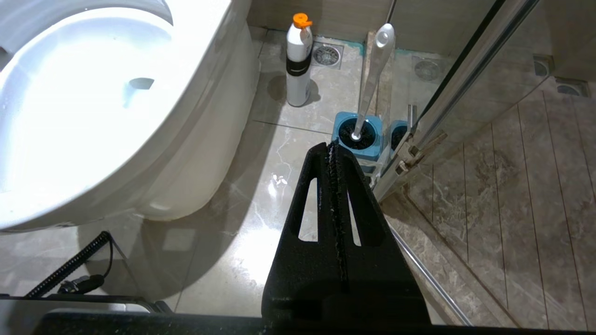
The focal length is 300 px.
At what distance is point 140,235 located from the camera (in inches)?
27.68

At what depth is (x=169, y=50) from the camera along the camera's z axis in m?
0.41

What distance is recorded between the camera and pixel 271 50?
934 mm

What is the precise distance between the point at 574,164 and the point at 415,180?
0.42 metres

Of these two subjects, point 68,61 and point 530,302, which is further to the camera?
point 530,302

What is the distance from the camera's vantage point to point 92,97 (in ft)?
1.83

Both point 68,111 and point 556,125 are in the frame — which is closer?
point 68,111

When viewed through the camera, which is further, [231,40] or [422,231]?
[422,231]

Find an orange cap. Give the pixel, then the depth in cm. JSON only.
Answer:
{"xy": [301, 19], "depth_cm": 61.6}

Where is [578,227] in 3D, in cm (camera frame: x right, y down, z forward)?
(69.0, 14.9, 71.1)

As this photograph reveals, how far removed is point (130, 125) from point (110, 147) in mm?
35

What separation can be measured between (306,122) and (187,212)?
1.280 feet

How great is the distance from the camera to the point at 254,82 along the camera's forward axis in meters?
0.85

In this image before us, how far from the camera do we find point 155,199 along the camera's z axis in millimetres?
588

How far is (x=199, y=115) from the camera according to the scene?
463mm

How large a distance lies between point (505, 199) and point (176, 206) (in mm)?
787

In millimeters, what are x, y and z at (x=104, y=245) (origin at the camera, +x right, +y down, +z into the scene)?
(-449, 186, 691)

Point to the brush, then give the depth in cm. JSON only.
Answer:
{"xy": [375, 70], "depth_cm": 43.5}

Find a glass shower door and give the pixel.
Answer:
[465, 83]

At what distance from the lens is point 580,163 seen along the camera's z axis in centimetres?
75.7
